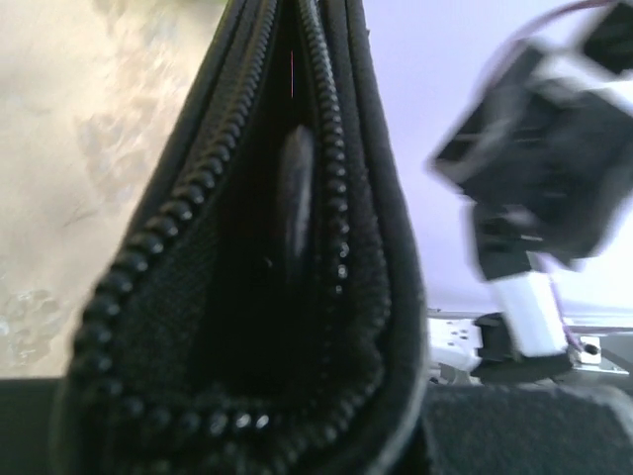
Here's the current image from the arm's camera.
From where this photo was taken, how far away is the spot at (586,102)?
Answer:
From the lens, the spot at (586,102) is about 23.7 centimeters away.
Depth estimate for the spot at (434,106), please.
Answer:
The distance from the camera to the spot at (434,106) is 66.5 centimeters.
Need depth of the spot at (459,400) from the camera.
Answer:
The spot at (459,400) sits 3.3 centimeters from the camera.
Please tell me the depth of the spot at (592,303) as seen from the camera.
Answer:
The range from the camera to the spot at (592,303) is 83.5 centimeters.
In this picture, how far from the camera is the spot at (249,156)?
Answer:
Looking through the camera, the spot at (249,156) is about 7.0 centimeters away.
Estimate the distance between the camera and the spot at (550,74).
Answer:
In this image, the depth of the spot at (550,74) is roughly 24.0 centimeters.
